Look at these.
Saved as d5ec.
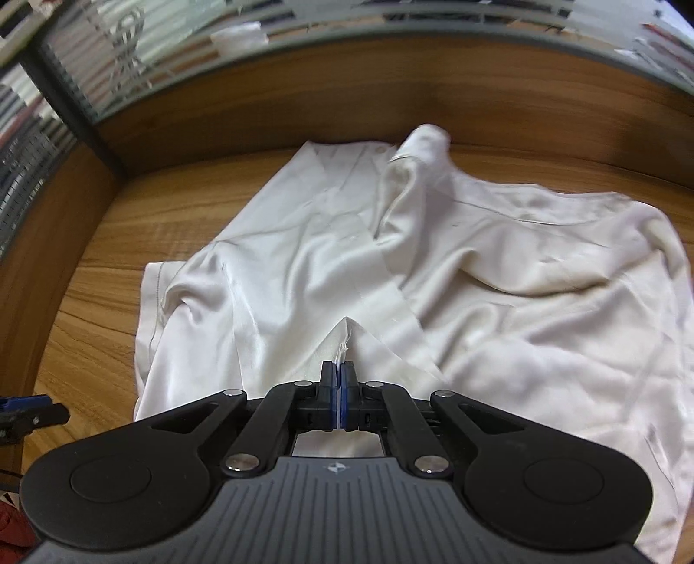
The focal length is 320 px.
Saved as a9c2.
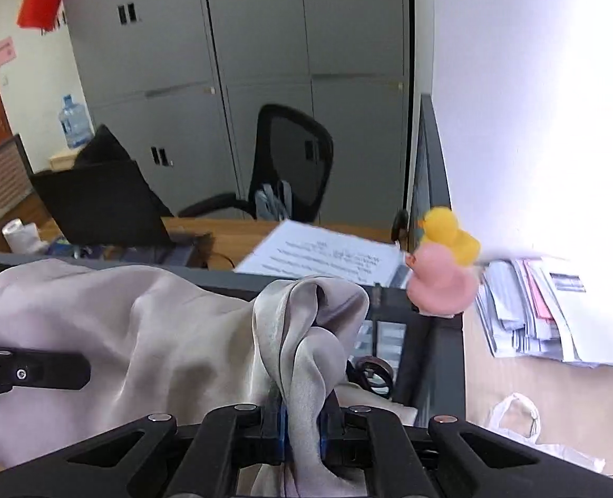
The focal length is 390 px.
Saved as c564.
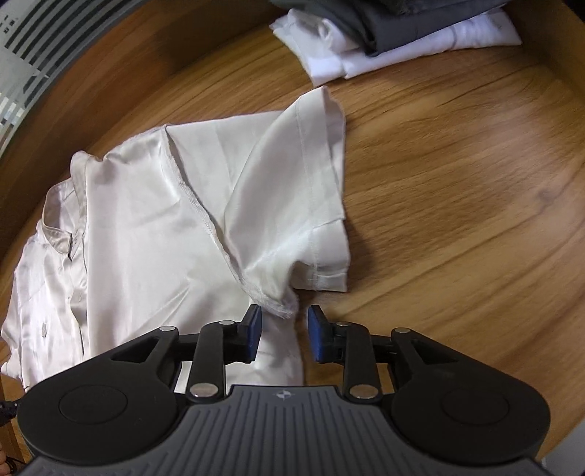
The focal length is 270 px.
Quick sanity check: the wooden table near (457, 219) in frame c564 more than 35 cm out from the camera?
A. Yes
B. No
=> B
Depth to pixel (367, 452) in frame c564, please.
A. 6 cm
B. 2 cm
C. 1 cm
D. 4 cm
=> D
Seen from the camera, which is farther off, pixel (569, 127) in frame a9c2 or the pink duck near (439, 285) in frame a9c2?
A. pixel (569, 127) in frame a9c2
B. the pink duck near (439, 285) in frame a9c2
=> A
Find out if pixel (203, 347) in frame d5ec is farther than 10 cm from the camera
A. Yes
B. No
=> A
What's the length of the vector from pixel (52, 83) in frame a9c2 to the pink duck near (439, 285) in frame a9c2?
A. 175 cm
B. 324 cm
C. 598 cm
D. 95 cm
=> B
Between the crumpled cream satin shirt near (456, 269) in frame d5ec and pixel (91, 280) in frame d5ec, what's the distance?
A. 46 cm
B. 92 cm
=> A
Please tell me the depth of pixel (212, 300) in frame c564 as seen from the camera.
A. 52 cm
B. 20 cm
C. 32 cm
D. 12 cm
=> B
